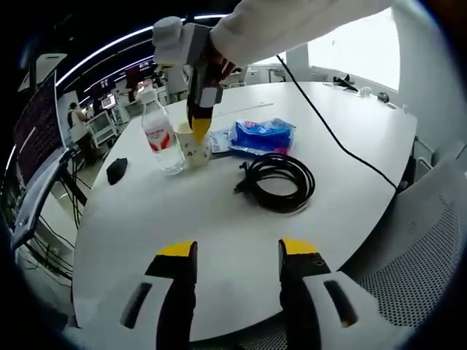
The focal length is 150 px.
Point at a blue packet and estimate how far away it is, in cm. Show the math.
Pixel: (258, 138)
Opposite edges: (228, 137), (294, 135)
Size in pixels = sqrt((294 - 228)**2 + (137 - 135)**2) = 66 px
Real size ~ 14.1 cm
Distance from the camera = focal length * real size / size in pixels = 150 * 14.1 / 66 = 32.0 cm
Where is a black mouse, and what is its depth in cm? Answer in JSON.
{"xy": [115, 170], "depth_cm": 31.3}
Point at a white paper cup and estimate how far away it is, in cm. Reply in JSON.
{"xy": [197, 152], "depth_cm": 29.0}
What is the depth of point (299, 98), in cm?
67.9
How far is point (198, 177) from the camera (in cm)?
28.8
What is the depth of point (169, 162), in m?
0.285
